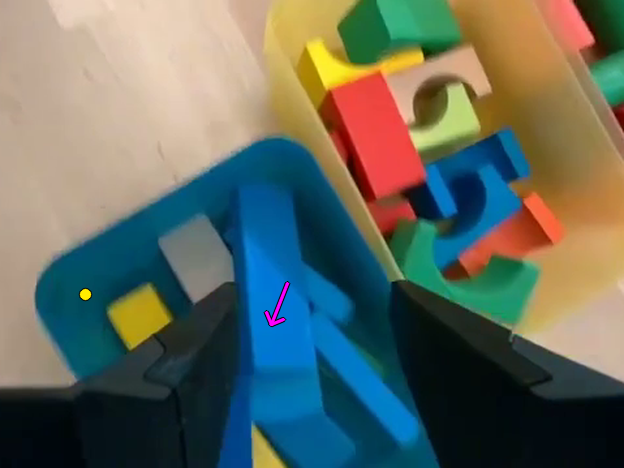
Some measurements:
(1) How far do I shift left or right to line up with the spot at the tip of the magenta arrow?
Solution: Left by 1.1 cm
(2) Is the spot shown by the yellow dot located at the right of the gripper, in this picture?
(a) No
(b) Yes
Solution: (a) No
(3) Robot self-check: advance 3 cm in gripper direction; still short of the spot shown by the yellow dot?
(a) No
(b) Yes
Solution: (b) Yes
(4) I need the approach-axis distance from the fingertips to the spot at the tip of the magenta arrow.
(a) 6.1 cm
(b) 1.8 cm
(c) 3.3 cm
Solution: (a) 6.1 cm
